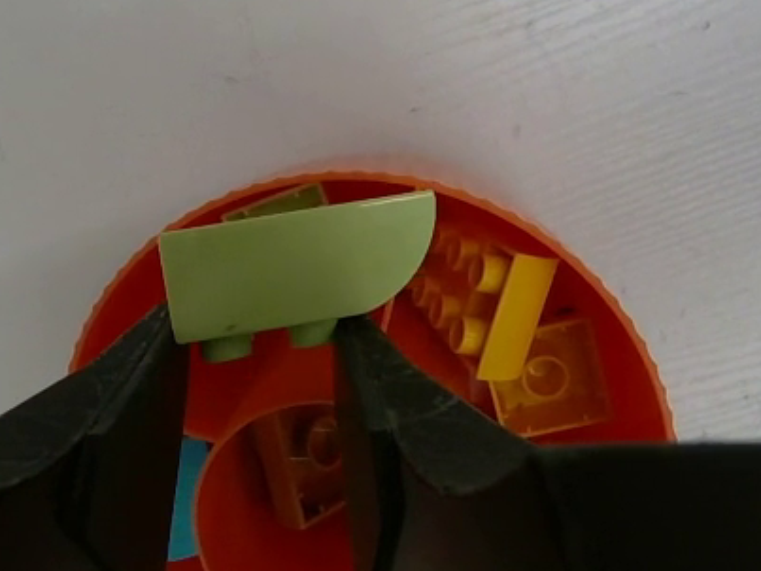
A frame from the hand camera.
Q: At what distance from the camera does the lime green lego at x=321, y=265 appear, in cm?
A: 12.9 centimetres
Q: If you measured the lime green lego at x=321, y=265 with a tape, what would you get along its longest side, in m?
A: 0.045 metres
